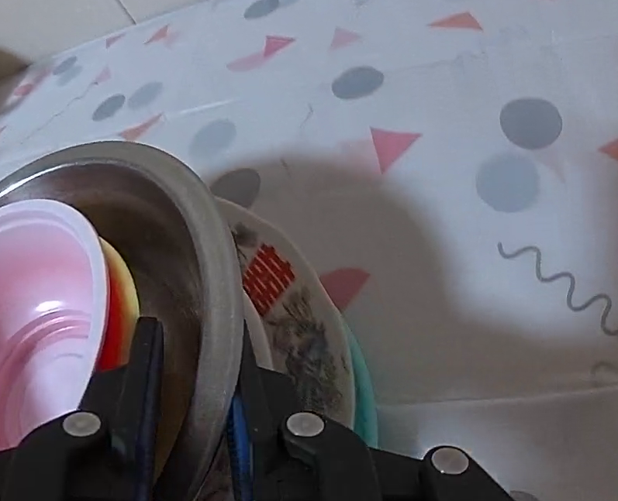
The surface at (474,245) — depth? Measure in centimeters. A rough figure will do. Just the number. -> 18
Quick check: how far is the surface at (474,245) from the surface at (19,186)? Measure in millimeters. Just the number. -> 183
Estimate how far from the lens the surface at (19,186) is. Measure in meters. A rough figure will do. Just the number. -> 0.16
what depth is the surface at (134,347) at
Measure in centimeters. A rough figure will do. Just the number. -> 10
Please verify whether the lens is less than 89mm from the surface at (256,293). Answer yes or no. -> no
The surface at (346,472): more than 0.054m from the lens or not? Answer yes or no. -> yes
